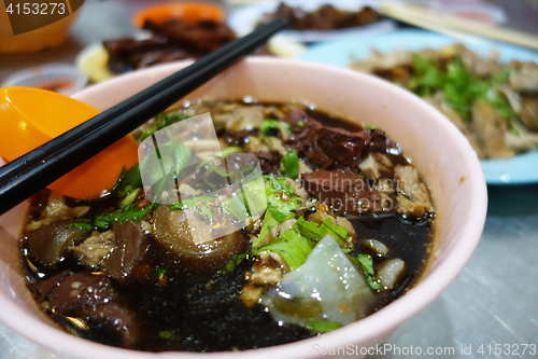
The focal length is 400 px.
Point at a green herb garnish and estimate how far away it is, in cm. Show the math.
Pixel: (459, 86)
Edge pixels: (413, 70), (509, 104)
Span in pixels = sqrt((509 - 413)^2 + (104 - 70)^2) = 102 px
Physical span: about 6.5 cm
Depth = focal length * physical span / span in pixels = 400 * 6.5 / 102 = 25.5 cm
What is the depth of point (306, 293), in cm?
12.0
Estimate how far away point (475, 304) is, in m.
0.16
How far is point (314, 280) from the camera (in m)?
0.12
